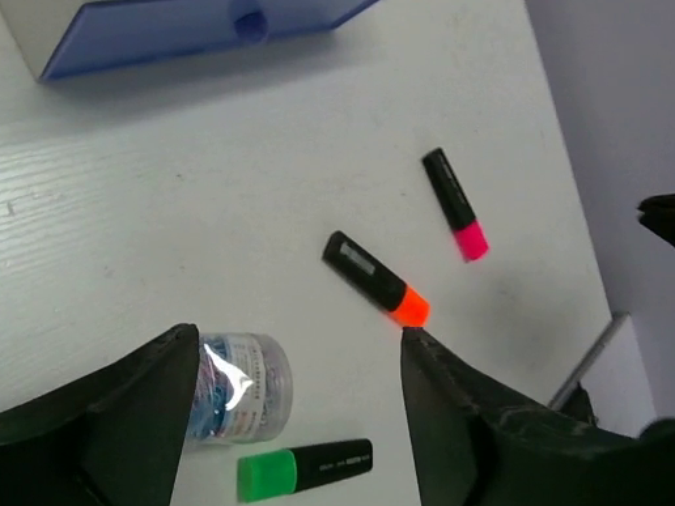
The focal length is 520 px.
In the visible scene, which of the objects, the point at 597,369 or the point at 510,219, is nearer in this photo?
the point at 510,219

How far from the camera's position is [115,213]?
10.60 inches

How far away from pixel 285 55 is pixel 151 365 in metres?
0.30

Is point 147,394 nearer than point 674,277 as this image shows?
Yes

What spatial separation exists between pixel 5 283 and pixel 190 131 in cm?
13.2

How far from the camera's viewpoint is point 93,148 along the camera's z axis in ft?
0.87

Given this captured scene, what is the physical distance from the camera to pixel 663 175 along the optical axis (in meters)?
0.64

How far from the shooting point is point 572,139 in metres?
0.69

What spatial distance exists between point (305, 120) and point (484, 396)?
12.10 inches

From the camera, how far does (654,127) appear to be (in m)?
0.63

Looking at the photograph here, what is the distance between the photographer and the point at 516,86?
589mm

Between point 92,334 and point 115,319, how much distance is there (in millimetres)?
14

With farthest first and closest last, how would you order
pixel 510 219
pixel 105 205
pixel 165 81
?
pixel 510 219
pixel 165 81
pixel 105 205

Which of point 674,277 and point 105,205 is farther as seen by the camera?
point 674,277

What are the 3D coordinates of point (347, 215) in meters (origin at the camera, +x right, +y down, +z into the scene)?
(0.007, -0.028, 0.386)

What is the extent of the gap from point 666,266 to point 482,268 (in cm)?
33.8

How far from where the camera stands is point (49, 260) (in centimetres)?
24.4

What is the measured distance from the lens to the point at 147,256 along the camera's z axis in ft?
0.91

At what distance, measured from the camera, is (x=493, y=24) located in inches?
22.56

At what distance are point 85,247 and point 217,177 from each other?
91mm

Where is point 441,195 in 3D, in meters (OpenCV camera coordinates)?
(0.091, -0.050, 0.458)

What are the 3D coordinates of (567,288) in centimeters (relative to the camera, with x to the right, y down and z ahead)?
(27.2, 4.2, 61.7)

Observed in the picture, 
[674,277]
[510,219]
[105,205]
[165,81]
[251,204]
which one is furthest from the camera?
[674,277]
